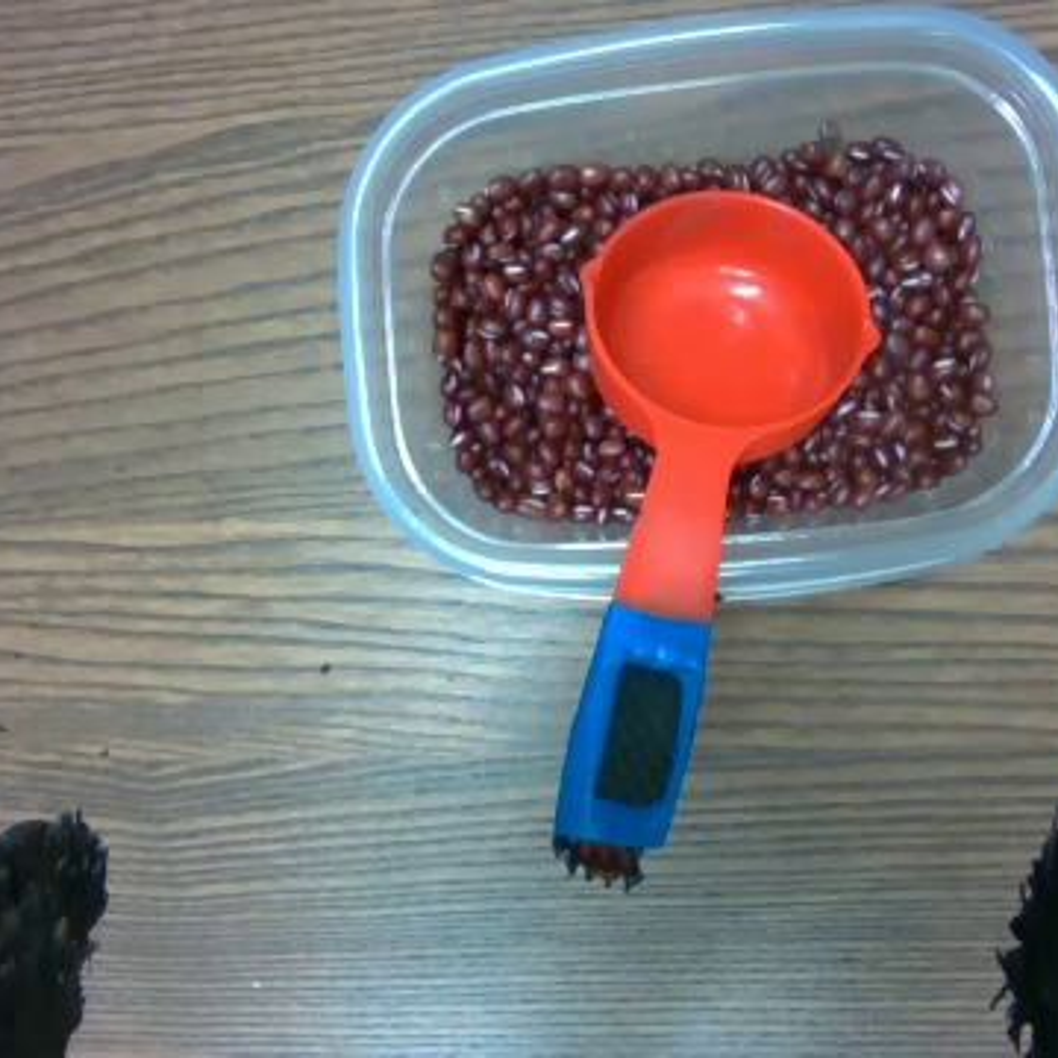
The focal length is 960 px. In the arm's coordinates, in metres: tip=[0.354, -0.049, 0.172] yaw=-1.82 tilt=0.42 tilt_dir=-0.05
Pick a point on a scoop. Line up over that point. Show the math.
Scoop: pixel (733, 333)
Where the gripper would land: (615, 700)
Gap right in the image ~ 0.026 m
Gap up in the image ~ 0.080 m
Image right, in the arm's axes = (cos(yaw), sin(yaw)) = (cos(-1.82), sin(-1.82)) = (-0.247, -0.969)
Image up, in the arm's axes = (-sin(yaw), cos(yaw)) = (0.969, -0.247)
Move = gap right * image right + gap up * image up = 0.026 * (-0.247, -0.969) + 0.080 * (0.969, -0.247) = (0.071, -0.045) m
Target = tip + move = (0.354, -0.049) + (0.071, -0.045) = (0.425, -0.094) m
Distance to move = sqrt(0.071**2 + (-0.045)**2) = 0.084 m
Lined up before moving (within 0.02 m)? 0.084 >= 0.02, so no
